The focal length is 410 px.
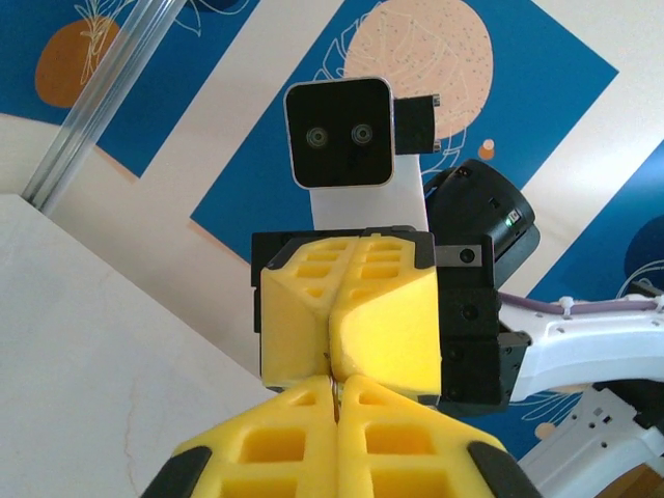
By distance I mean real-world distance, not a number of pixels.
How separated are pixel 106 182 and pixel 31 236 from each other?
0.164 meters

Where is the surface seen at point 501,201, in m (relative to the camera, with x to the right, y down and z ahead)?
(0.095, -0.026, 0.230)

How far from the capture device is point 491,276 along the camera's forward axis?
6.59 inches

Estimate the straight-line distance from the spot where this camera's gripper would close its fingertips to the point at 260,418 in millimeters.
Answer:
26

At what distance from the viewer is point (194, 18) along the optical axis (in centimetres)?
67.2

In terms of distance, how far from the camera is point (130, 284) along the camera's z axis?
0.657m

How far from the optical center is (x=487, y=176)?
9.24 inches

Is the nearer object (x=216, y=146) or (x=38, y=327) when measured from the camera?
(x=38, y=327)

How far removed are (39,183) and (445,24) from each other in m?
0.730

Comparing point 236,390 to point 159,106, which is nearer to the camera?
point 236,390

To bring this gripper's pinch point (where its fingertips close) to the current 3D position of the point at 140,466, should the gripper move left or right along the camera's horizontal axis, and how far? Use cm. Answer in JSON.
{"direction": "left", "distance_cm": 19.2}

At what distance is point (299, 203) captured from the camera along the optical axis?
699 mm

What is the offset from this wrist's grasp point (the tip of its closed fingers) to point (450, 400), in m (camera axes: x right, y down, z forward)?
(0.046, 0.026, 0.069)

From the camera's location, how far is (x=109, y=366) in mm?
483

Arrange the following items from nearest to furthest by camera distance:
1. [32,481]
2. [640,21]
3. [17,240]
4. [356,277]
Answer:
[356,277] < [32,481] < [17,240] < [640,21]

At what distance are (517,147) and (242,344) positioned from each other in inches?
22.85

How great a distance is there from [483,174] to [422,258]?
0.139 metres

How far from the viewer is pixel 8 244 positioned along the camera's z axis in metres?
0.545

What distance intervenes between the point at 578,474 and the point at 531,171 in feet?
1.495

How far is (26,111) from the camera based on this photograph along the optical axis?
59.2 centimetres

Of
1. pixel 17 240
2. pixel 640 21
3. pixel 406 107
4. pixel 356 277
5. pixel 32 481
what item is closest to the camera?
pixel 356 277

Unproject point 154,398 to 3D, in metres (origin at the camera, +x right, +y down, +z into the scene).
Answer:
(-0.214, 0.180, 0.485)

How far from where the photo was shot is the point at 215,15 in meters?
0.669

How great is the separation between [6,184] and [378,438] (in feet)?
2.616

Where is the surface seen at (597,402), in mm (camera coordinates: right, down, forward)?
(262, 152, 400)

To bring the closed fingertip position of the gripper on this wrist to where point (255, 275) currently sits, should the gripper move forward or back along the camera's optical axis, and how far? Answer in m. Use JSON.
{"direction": "forward", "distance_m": 0.080}

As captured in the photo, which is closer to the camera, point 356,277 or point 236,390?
point 356,277
